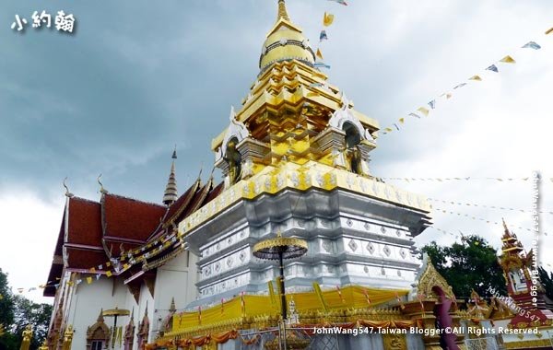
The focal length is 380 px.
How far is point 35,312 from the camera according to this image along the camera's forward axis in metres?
36.6

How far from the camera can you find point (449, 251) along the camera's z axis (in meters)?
31.5

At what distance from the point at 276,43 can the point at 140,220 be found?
12.9 meters

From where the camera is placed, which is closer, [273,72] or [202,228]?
[202,228]

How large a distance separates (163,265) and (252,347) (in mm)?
10372

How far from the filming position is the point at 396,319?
22.5ft

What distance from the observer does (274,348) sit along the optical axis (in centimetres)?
575

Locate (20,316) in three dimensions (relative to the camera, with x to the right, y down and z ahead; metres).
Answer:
(-24.16, 13.37, 36.06)

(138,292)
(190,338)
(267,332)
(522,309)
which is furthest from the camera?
(138,292)

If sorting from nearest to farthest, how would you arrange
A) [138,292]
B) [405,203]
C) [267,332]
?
[267,332], [405,203], [138,292]

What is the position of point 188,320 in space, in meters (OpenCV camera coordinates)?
(-2.06, 3.42, 8.95)

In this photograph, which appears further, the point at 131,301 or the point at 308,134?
the point at 131,301

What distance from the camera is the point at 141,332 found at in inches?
605

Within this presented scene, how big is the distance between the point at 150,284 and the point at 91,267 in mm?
4083

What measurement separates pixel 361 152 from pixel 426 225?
265 centimetres

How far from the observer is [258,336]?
6488mm

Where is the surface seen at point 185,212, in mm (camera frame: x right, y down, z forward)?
(-4534, 1864, 19062)

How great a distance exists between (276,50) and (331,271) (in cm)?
856

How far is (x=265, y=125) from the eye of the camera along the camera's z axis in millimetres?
10969

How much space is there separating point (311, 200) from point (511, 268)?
28.5 ft

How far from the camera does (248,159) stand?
1039 centimetres

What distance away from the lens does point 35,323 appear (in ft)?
118

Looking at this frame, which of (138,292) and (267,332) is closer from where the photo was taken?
(267,332)
